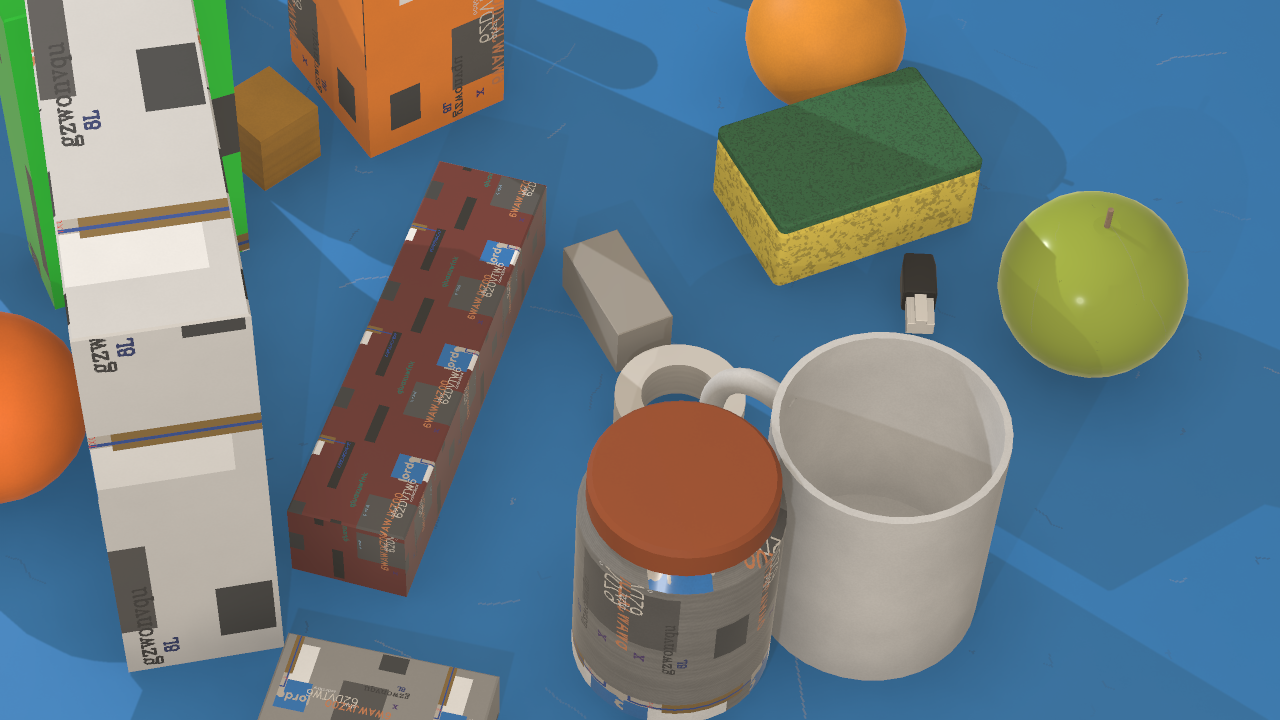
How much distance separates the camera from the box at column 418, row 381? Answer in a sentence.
The box at column 418, row 381 sits about 1.16 metres away.
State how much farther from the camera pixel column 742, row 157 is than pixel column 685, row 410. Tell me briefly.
By about 0.18 metres.
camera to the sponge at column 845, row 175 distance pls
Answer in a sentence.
It's roughly 1.24 metres from the lens.
